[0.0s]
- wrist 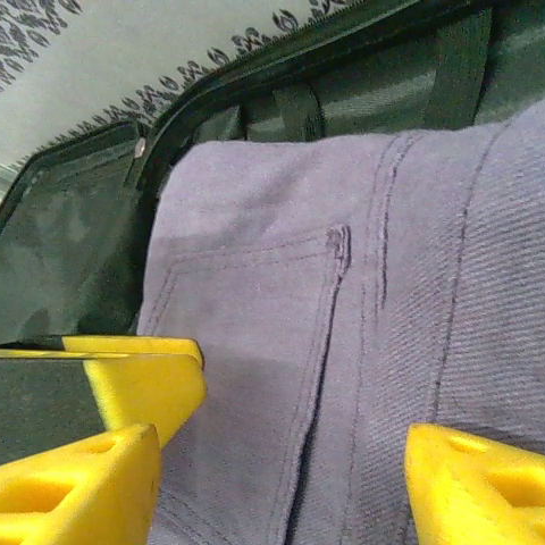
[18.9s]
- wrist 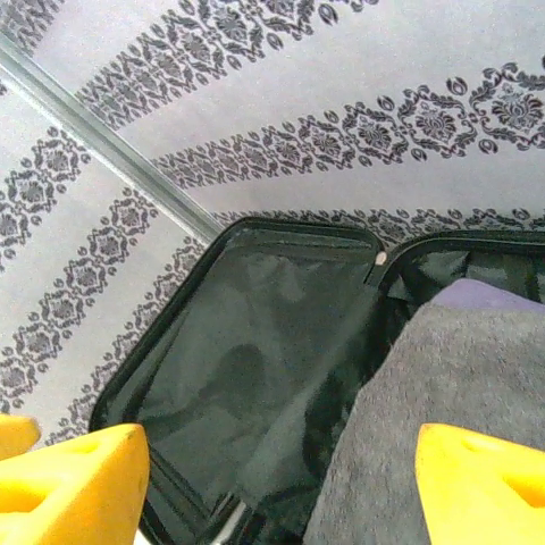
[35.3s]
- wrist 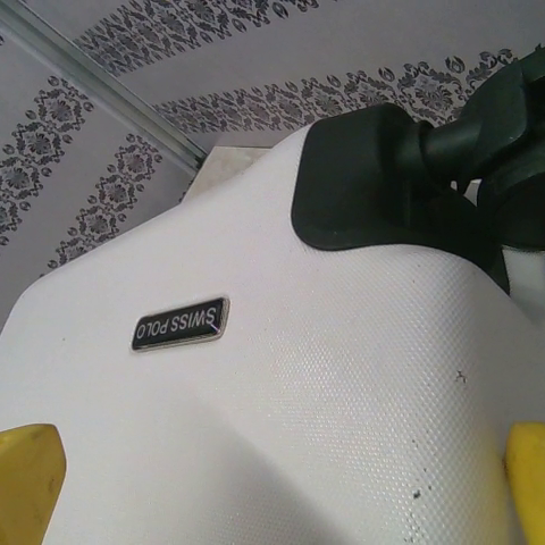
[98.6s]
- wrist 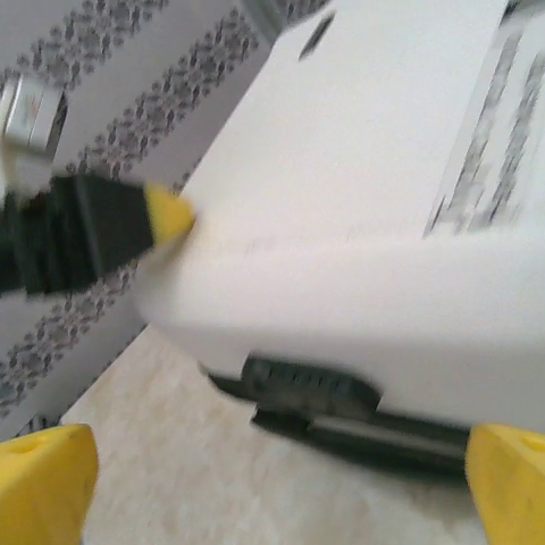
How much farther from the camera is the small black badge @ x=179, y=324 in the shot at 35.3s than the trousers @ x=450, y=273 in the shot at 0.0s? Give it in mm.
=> 62 mm.
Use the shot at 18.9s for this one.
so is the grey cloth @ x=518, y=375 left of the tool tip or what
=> No.
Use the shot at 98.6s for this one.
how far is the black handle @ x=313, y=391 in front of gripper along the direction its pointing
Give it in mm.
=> 97 mm.
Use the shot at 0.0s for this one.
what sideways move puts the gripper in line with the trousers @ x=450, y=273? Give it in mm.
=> 38 mm to the right.
